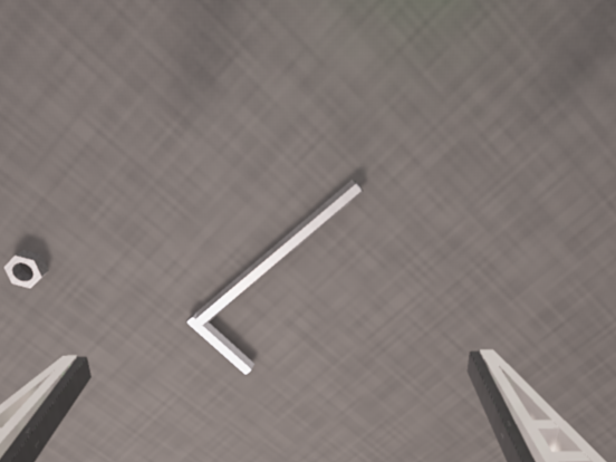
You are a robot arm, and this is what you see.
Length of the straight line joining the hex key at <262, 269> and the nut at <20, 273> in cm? 7.6
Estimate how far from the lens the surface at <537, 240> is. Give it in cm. 15.7
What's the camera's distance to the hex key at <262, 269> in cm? 15.8
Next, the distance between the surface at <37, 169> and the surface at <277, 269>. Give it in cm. 7.7
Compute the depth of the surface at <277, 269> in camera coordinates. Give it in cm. 16.3
